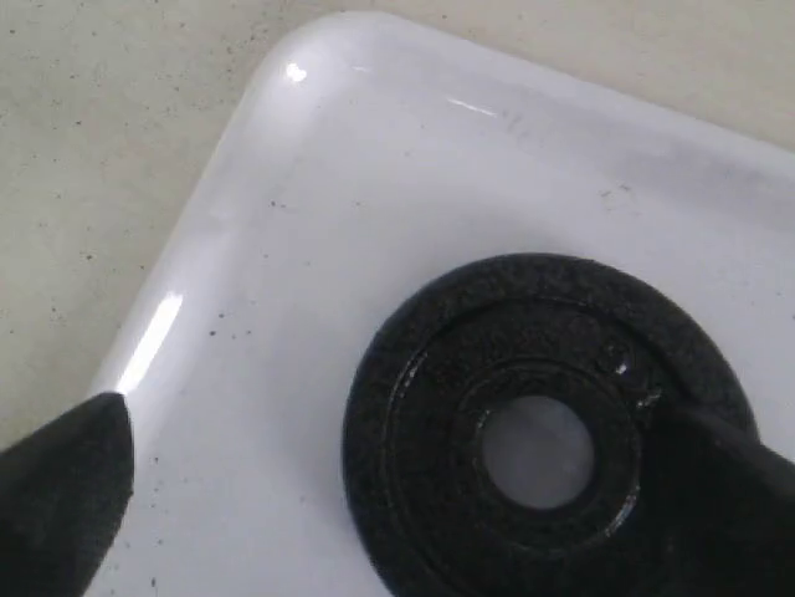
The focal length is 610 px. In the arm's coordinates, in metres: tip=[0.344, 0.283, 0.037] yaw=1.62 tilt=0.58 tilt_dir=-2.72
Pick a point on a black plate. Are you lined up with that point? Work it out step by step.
Black plate: pixel (422, 412)
Where the gripper would land: (411, 426)
Error right in the image ~ 0.002 m
Error up in the image ~ 0.003 m
Image right, in the arm's axes = (cos(yaw), sin(yaw)) = (cos(1.62), sin(1.62)) = (-0.049, 0.999)
Image up, in the arm's axes = (-sin(yaw), cos(yaw)) = (-0.999, -0.049)
Move = error right * image right + error up * image up = 0.002 * (-0.049, 0.999) + 0.003 * (-0.999, -0.049) = (-0.003, 0.002) m
Goal = tip + move = (0.344, 0.283) + (-0.003, 0.002) = (0.341, 0.285) m
Distance to move = sqrt((-0.003)**2 + 0.002**2) = 0.004 m
Lined up (within 0.02 m)? 0.004 < 0.02, so yes
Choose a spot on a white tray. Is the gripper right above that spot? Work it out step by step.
White tray: pixel (374, 187)
Where the gripper would land: (411, 426)
Error right in the image ~ -0.015 m
Error up in the image ~ 0.064 m
Image right, in the arm's axes = (cos(yaw), sin(yaw)) = (cos(1.62), sin(1.62)) = (-0.049, 0.999)
Image up, in the arm's axes = (-sin(yaw), cos(yaw)) = (-0.999, -0.049)
Move = error right * image right + error up * image up = -0.015 * (-0.049, 0.999) + 0.064 * (-0.999, -0.049) = (-0.063, -0.018) m
Goal = tip + move = (0.344, 0.283) + (-0.063, -0.018) = (0.281, 0.265) m
Distance to move = sqrt((-0.063)**2 + (-0.018)**2) = 0.066 m
Lined up (within 0.02 m)? 0.066 >= 0.02, so no
